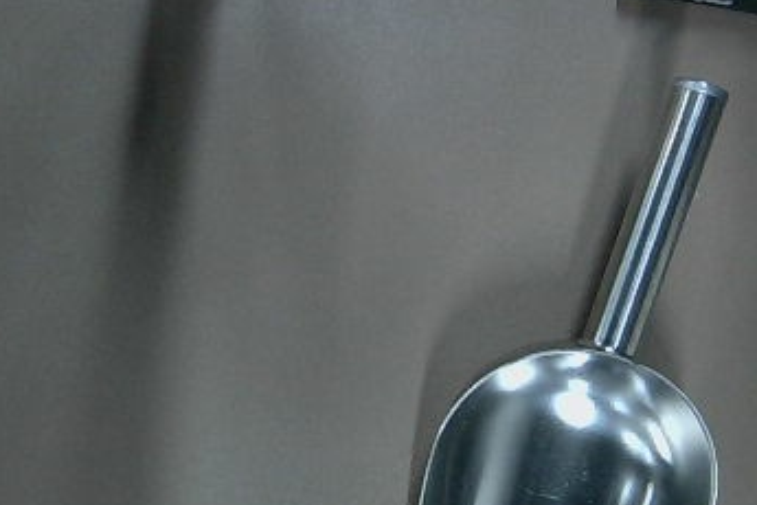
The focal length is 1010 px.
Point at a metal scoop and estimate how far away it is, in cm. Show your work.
Location: (565, 503)
Edge pixels: (515, 361), (714, 475)
Apparent span = √((714 − 515)² + (475 − 361)²) = 229 px
Actual span ≈ 7.7 cm
Depth = focal length × actual span / apparent span = 1010 × 7.7 / 229 = 34.0 cm
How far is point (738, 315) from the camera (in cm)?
38.5
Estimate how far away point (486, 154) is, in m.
0.385
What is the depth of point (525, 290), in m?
0.383
